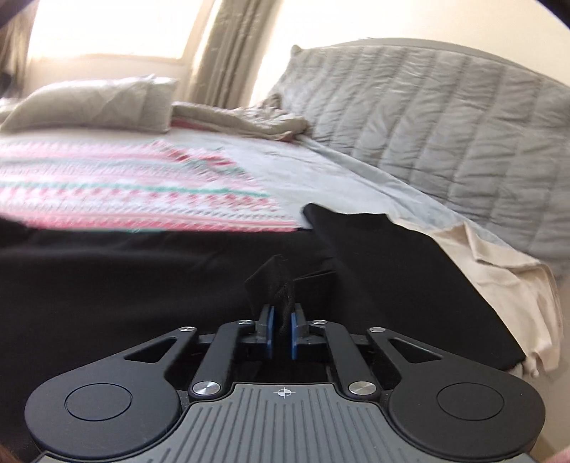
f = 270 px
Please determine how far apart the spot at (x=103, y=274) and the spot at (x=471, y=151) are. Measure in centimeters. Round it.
81
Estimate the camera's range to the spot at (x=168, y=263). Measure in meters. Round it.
0.19
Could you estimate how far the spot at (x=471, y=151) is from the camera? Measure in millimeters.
563
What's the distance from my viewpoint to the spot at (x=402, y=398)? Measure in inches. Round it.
2
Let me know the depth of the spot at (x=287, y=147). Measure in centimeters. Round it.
98
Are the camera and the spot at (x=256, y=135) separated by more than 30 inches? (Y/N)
Y
